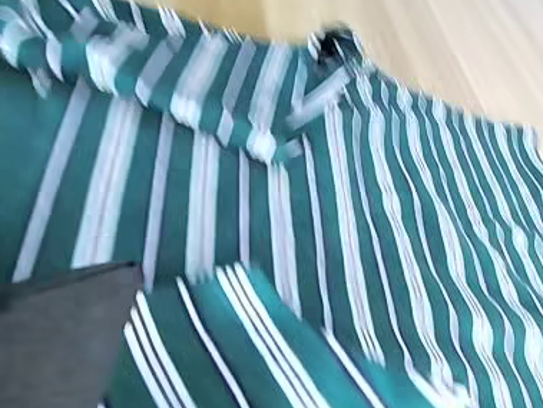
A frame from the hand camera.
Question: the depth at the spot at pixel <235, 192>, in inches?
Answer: about 8.6 in

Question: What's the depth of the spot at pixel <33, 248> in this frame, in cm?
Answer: about 17.0 cm

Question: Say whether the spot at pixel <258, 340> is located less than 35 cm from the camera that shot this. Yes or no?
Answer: yes

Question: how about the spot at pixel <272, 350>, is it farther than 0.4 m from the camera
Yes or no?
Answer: no

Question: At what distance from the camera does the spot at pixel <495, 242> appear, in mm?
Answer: about 274 mm

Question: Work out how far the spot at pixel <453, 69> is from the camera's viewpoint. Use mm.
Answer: about 426 mm

